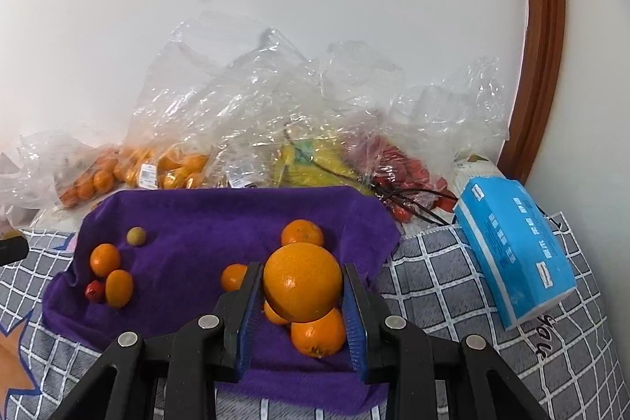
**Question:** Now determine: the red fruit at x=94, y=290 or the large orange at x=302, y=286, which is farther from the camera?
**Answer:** red fruit

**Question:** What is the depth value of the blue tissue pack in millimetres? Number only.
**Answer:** 175

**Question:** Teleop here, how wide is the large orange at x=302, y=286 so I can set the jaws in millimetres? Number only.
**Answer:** 31

